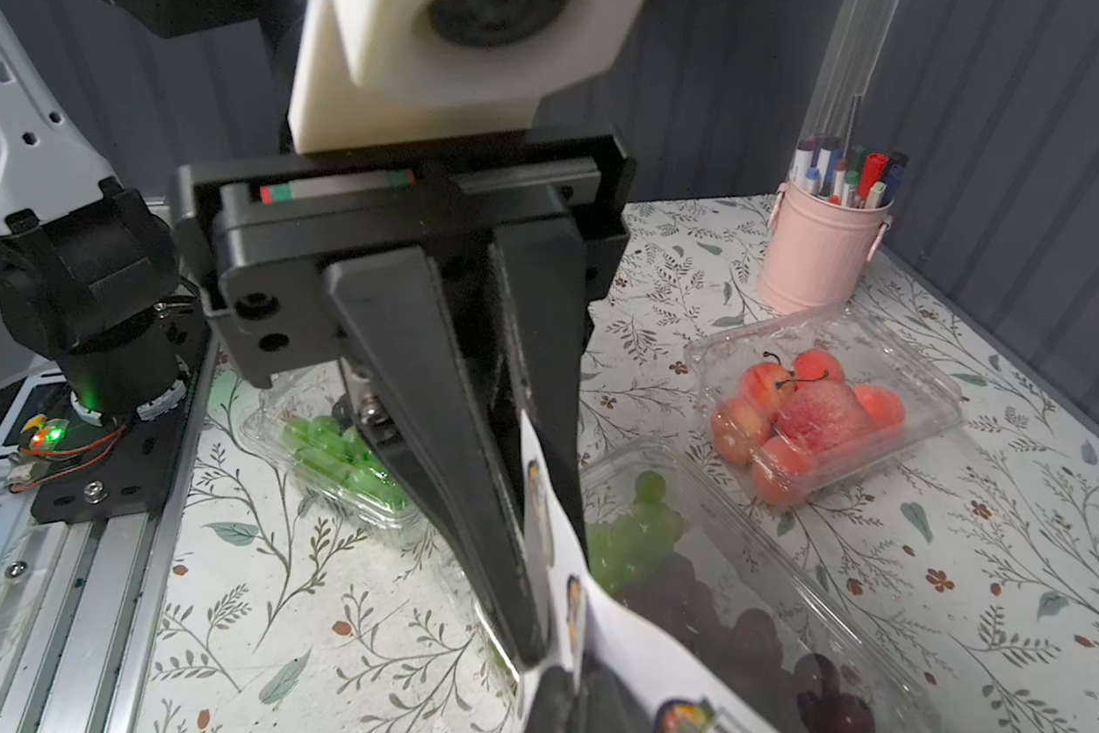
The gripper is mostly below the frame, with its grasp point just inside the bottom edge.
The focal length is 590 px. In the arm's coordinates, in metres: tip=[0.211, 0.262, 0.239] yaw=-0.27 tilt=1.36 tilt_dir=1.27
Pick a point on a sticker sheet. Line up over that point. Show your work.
Sticker sheet: at (633, 642)
Spot straight below the gripper: below the picture
Gap right in the picture ≈ 0.006 m
Gap up in the picture ≈ 0.004 m
Picture right, in the arm's axes = (cos(yaw), sin(yaw)) = (cos(-0.27), sin(-0.27)) = (0.964, -0.267)
Picture up, in the arm's axes = (-sin(yaw), cos(yaw)) = (0.267, 0.964)
Move = gap right × picture right + gap up × picture up = 0.006 × (0.964, -0.267) + 0.004 × (0.267, 0.964) = (0.007, 0.002) m
Target = tip + move = (0.211, 0.262) + (0.007, 0.002) = (0.218, 0.264) m
Distance to move = √(0.007² + 0.002²) = 0.007 m
Already lined up (within 0.02 m)? 0.007 < 0.02, so yes
